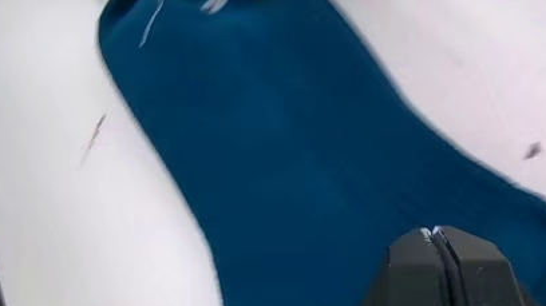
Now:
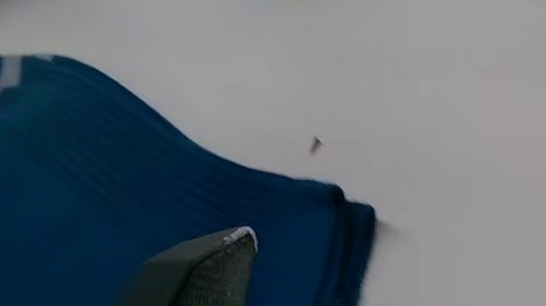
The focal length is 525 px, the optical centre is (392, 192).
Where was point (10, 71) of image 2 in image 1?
out of view
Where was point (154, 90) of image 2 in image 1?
[382, 36]
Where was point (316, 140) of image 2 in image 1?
[537, 147]
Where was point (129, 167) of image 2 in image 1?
[347, 112]
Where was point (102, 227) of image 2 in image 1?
[311, 166]
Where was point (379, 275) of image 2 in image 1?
out of view
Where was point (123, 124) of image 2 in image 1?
[348, 65]
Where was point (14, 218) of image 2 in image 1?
[228, 126]
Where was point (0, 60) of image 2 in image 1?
out of view
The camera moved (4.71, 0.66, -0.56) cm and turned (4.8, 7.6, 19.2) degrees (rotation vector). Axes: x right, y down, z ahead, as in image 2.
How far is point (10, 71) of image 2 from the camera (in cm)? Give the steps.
Match in image 1: out of view, so can't triangulate
Estimated depth ≈ 21.2 cm
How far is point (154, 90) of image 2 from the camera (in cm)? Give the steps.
Match in image 1: (382, 36)
Lens distortion: small
With the camera's turn undone = (382, 36) rotated by (-4.8, -7.6, -19.2) degrees = (270, 103)
Disparity in x = 270 - 154 = 116 px
Pixels from centre = 270 - 392 = -122 px
Depth = (focal length × move right - pixels from centre × move ahead) / disparity = (525 × 4.71 - (-122) × (-0.56)) / 116 = (2472.75 - 68.32) / 116 = 2404.43 / 116 = 20.7 cm
